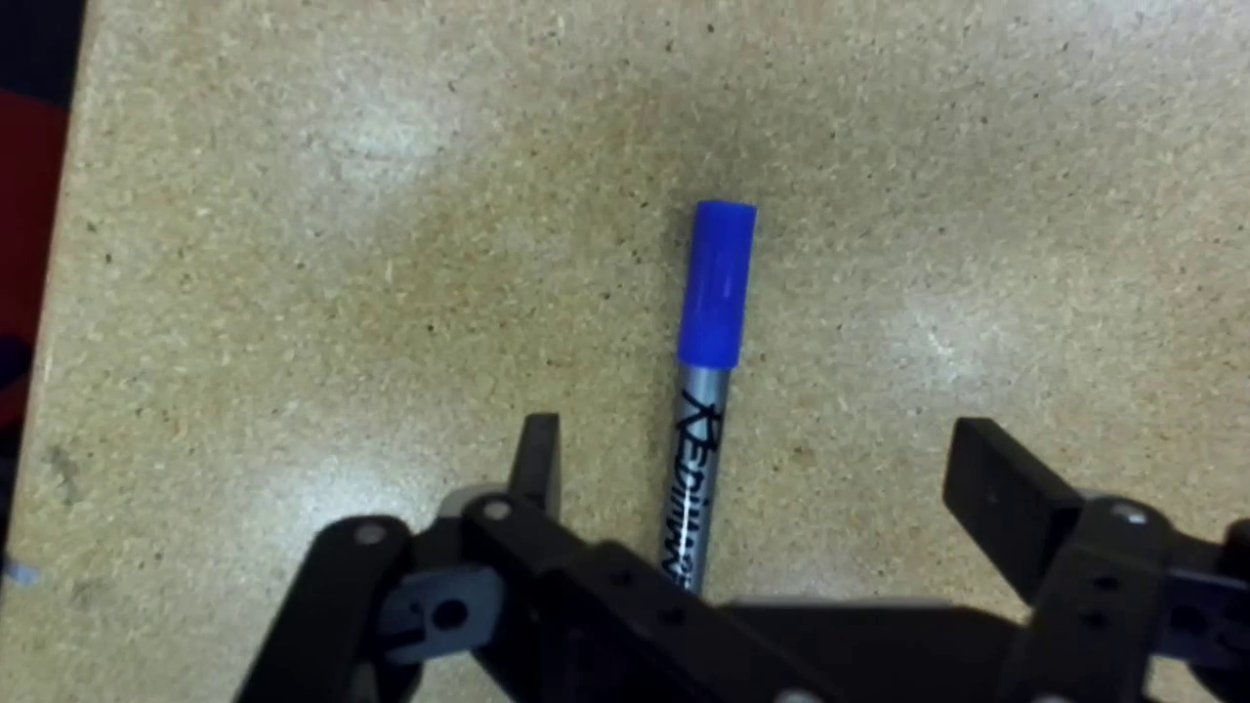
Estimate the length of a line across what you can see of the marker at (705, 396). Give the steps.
True span ≈ 1.5 cm
Endpoints: (677, 393), (727, 399)
Span in pixels = √((727 − 677)² + (399 − 393)²) = 50 px
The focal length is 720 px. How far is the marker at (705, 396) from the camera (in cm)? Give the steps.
Distance = focal length × true span ÷ span in pixels = 720 × 1.5 ÷ 50 = 21.6 cm
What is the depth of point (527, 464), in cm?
13.2
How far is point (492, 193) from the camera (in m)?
0.210
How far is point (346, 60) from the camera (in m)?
0.198
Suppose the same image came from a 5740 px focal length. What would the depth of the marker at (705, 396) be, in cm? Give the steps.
Distance = focal length × true span ÷ span in pixels = 5740 × 1.5 ÷ 50 = 172.2 cm
